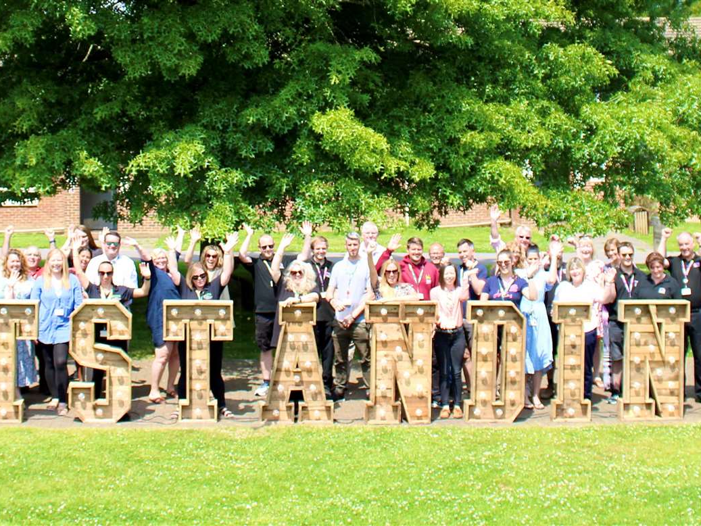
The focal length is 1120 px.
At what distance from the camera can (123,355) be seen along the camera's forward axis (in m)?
9.77

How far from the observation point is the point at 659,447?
351 inches

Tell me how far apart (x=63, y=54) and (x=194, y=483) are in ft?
22.1

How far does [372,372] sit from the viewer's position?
9773mm

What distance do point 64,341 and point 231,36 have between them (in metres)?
3.74

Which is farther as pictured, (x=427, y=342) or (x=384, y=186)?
(x=384, y=186)

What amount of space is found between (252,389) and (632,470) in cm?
441

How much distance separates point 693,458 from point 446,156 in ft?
15.2

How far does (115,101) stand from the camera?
11.5 meters

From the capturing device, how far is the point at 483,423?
385 inches

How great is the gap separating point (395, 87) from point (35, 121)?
3977 millimetres

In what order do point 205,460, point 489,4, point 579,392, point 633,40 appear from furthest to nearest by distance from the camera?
point 633,40 > point 489,4 > point 579,392 > point 205,460

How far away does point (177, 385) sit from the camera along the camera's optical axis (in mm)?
10439

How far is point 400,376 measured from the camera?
9.77 metres

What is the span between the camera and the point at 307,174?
11.6m

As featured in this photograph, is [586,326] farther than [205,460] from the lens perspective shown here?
Yes

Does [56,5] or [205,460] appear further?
[56,5]

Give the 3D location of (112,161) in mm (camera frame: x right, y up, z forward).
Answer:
(-2492, 1058, 11707)

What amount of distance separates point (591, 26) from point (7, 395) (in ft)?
28.6

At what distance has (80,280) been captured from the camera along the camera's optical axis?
34.6 ft

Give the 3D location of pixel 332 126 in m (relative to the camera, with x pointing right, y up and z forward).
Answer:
(-0.17, 1.34, 10.98)

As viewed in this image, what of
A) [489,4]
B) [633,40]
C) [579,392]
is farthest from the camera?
[633,40]

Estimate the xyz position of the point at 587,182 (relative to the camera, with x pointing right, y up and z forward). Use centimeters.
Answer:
(284, 97, 1358)
